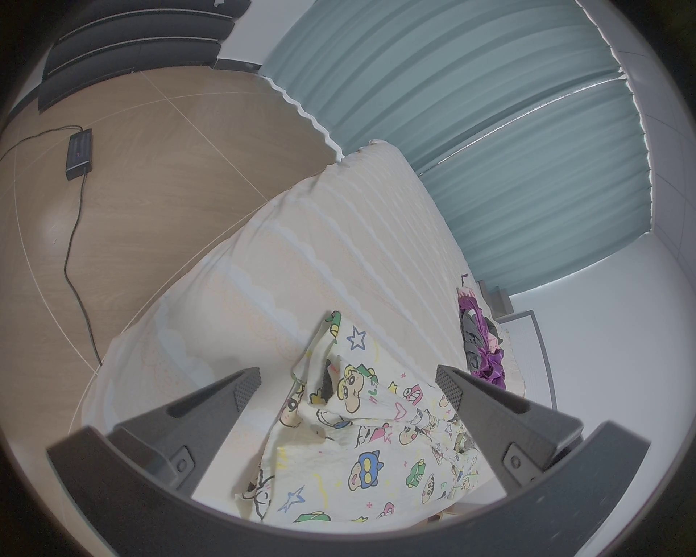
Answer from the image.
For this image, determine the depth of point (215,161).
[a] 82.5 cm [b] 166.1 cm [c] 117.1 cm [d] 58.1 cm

d

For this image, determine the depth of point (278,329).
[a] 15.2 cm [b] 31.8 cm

a

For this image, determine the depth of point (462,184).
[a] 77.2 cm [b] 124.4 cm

b

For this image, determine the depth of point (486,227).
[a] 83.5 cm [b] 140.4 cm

b

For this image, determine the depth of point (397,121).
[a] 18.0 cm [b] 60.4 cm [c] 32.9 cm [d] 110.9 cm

d

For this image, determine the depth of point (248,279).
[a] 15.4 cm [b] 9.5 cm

a

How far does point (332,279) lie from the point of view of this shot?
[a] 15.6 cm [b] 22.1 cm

b

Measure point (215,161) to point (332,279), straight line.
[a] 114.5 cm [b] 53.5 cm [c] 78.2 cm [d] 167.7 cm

c

